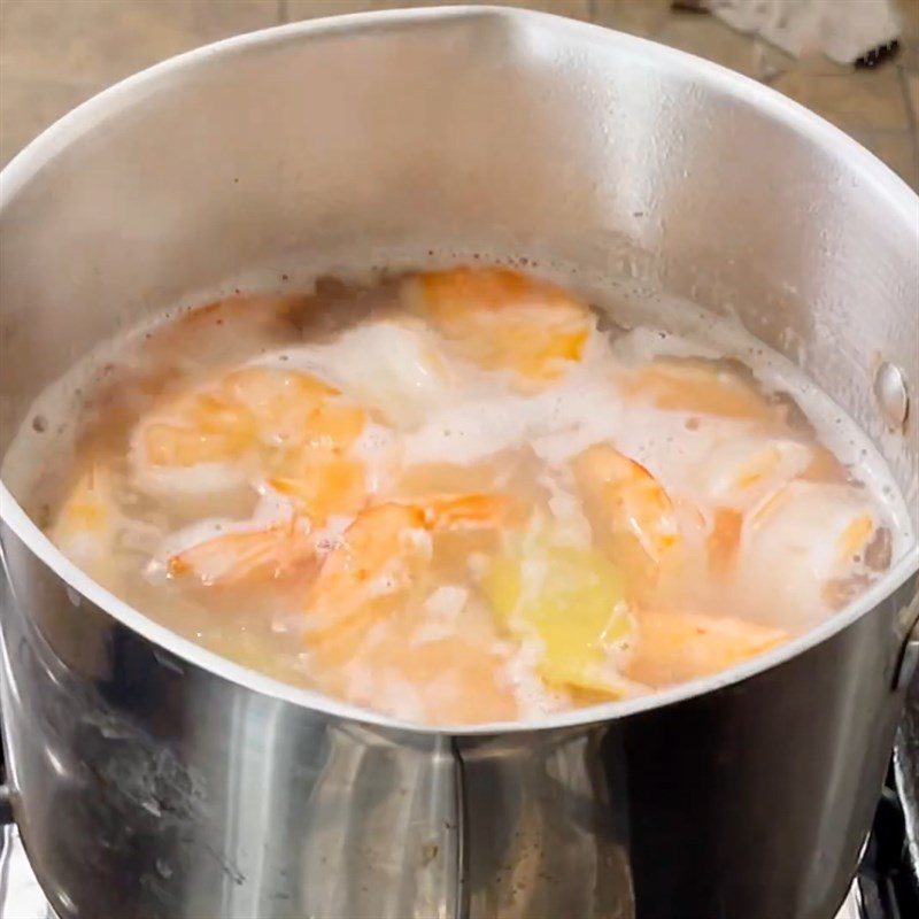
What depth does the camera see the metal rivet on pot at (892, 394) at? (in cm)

45

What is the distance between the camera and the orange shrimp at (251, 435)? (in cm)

46

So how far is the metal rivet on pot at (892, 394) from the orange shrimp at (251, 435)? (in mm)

128

